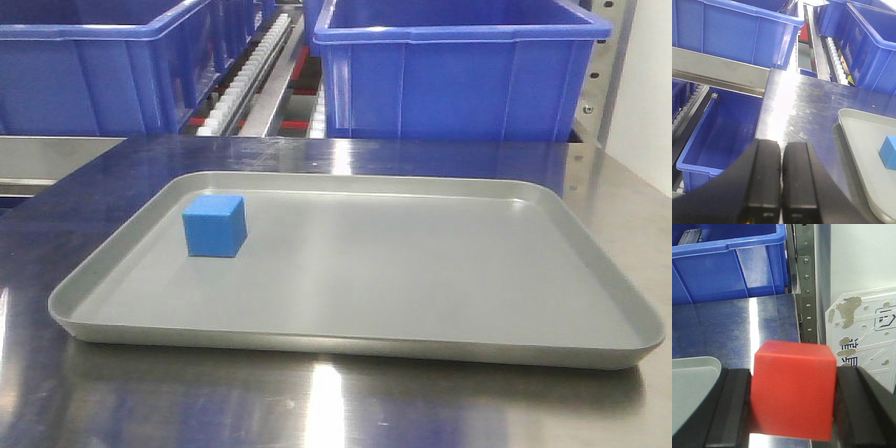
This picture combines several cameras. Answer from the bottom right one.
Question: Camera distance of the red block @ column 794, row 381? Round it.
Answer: 10 centimetres

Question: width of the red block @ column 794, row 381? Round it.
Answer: 3 centimetres

